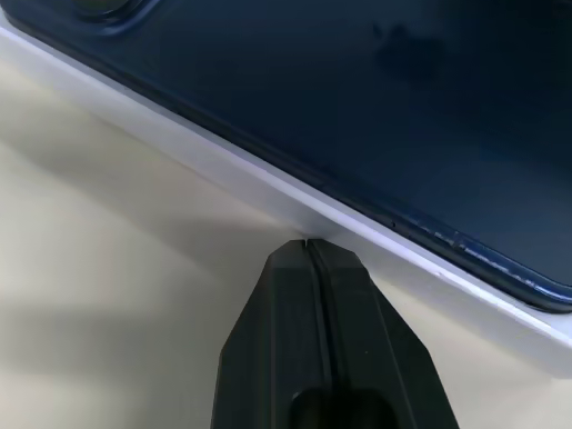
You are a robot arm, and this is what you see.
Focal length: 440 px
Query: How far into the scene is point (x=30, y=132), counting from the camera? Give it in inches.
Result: 4.5 inches
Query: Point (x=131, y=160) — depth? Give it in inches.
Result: 4.4 inches
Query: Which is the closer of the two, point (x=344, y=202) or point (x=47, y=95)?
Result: point (x=344, y=202)
